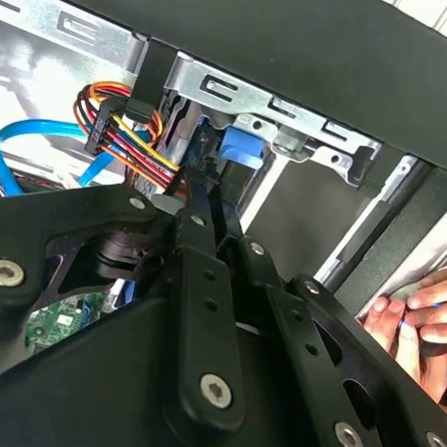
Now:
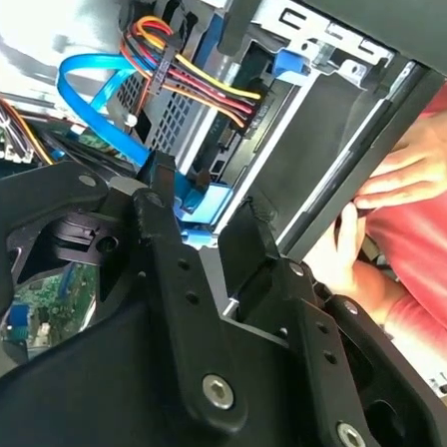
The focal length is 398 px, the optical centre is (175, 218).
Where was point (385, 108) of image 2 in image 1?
[384, 211]
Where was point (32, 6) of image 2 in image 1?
[59, 84]
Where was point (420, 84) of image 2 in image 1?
[426, 184]
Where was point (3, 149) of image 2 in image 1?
hidden
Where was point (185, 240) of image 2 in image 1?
hidden
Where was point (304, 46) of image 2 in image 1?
[257, 124]
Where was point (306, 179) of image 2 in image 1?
hidden
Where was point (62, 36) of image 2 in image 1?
hidden
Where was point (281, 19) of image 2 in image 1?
[204, 87]
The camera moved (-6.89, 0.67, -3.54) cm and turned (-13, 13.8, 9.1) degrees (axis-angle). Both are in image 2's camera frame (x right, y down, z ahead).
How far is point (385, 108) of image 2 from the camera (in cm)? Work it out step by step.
Same point in image 1: (384, 211)
Lens distortion: small
With the camera's turn undone = (384, 211) rotated by (13, -13.8, -9.1) degrees = (268, 99)
Shift in x = 268 - 385 = -117 px
Pixels from centre = 268 - 175 = 93 px
Depth = (focal length × move right - pixels from centre × move ahead) / shift = (398 × (-6.89) - 93 × (-3.54)) / (-117) = (-2742.22 - (-329.22)) / (-117) = -2413 / (-117) = 20.6 cm
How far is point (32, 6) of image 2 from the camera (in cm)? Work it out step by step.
Same point in image 1: (59, 84)
Lens distortion: small
With the camera's turn undone = (59, 84) rotated by (13, -13.8, -9.1) degrees = (-111, -17)
Shift in x = -111 - 32 = -143 px
Pixels from centre = -111 - 175 = -286 px
Depth = (focal length × move right - pixels from centre × move ahead) / shift = (398 × (-6.89) - (-286) × (-3.54)) / (-143) = (-2742.22 - 1012.44) / (-143) = -3754.66 / (-143) = 26.3 cm
